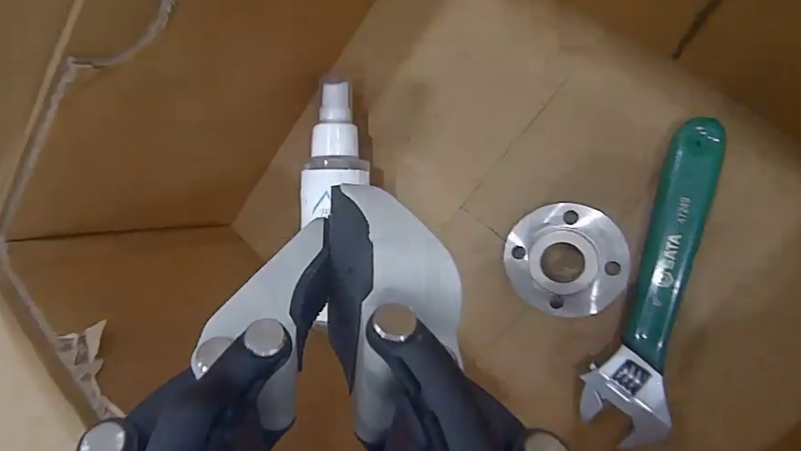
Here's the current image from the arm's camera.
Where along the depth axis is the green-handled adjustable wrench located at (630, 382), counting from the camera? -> 201 millimeters
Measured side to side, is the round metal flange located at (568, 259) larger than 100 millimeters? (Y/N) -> N
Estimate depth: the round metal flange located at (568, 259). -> 217 millimeters
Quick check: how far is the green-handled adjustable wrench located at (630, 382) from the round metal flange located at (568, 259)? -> 63 millimeters
